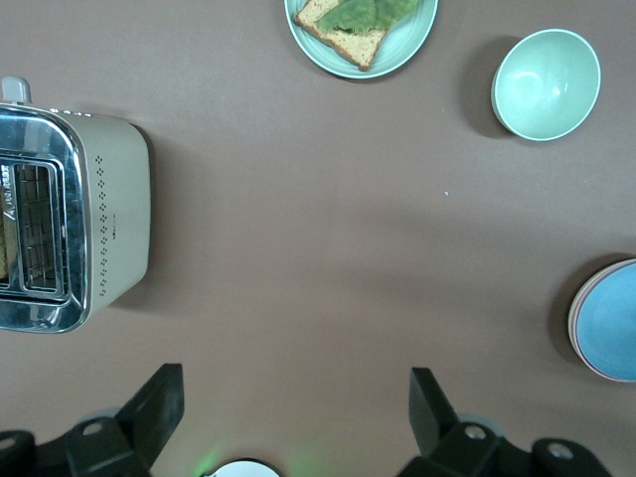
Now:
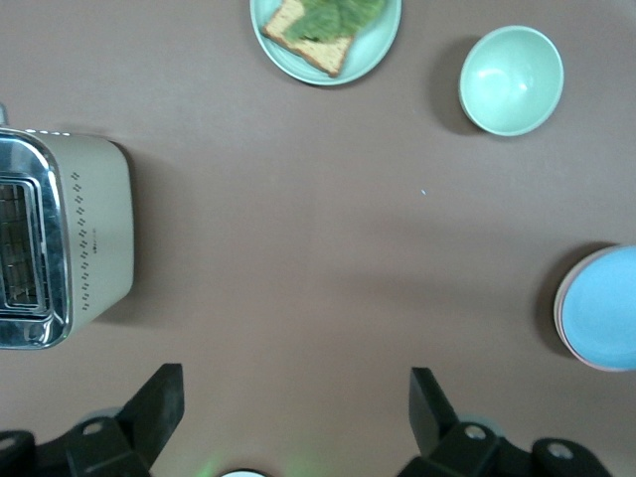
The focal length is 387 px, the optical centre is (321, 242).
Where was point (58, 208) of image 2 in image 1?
[81, 192]
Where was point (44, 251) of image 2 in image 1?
[65, 235]
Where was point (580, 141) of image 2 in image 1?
[610, 150]
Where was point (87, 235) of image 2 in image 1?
[108, 220]
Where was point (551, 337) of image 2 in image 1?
[564, 345]
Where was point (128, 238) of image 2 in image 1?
[145, 224]
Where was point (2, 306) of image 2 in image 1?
[19, 288]
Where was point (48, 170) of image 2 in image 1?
[73, 152]
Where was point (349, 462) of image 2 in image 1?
[353, 458]
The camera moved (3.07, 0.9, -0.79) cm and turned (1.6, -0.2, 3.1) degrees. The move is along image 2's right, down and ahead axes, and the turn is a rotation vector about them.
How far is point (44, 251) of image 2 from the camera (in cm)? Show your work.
In image 1: (65, 235)
Lens distortion: small
Corrected for the turn = (65, 235) rotated by (-1.6, 0.2, -3.1) degrees = (67, 260)
Disparity in x = 67 - 44 = 23 px
Pixels from centre = 67 - 321 = -254 px
Depth = (focal length · move right - pixels from centre · move ahead) / disparity = (387 · 3.07 - (-254) · (-0.79)) / 23 = (1188.09 - 200.66) / 23 = 987.43 / 23 = 42.9 cm
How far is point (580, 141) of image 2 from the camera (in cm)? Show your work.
In image 1: (610, 150)
Lens distortion: small
Corrected for the turn = (610, 150) rotated by (-1.6, 0.2, -3.1) degrees = (605, 146)
Disparity in x = 605 - 580 = 25 px
Pixels from centre = 605 - 321 = 284 px
Depth = (focal length · move right - pixels from centre · move ahead) / disparity = (387 · 3.07 - 284 · (-0.79)) / 25 = (1188.09 - (-224.36)) / 25 = 1412.45 / 25 = 56.5 cm
